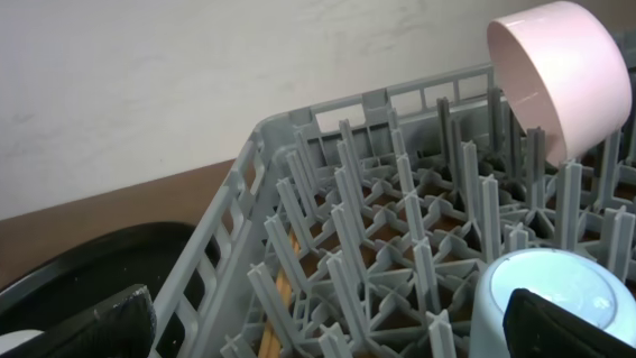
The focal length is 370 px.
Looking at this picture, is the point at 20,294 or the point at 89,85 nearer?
the point at 20,294

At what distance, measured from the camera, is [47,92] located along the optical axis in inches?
23.75

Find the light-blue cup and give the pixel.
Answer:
(546, 291)

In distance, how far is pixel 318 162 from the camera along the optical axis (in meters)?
0.484

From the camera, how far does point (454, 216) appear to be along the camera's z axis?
0.343 metres

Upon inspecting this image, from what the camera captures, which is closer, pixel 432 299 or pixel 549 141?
pixel 432 299

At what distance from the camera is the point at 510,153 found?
360 mm

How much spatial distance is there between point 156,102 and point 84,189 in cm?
24.4

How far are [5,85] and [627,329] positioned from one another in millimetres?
810

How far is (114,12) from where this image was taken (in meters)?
0.544

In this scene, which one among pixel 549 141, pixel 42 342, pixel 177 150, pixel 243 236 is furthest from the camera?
pixel 177 150

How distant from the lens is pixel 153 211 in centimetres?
57.6

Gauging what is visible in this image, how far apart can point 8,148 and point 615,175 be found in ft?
2.904

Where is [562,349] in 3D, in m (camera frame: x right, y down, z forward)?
(0.048, 0.034, 0.071)

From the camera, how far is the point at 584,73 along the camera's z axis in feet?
0.706

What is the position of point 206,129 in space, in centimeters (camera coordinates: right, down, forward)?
(-19.2, -8.6, 63.3)

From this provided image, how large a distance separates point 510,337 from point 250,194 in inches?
11.96

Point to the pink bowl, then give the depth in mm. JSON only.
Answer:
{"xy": [558, 77], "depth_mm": 216}

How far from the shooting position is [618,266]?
215 mm
